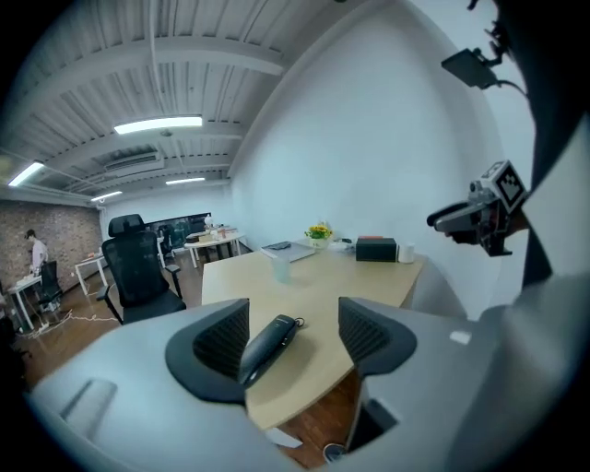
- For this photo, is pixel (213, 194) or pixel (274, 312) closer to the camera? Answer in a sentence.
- In this photo, of pixel (213, 194) and pixel (274, 312), the one closer to the camera is pixel (274, 312).
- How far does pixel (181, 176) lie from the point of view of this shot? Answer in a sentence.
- From where the picture was taken, pixel (181, 176) is about 3.96 m away.
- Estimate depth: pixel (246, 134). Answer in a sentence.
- The range from the camera to pixel (246, 134) is 2.26 m.
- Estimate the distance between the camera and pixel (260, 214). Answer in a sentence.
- From the look of it, pixel (260, 214) is 2.59 m from the camera.
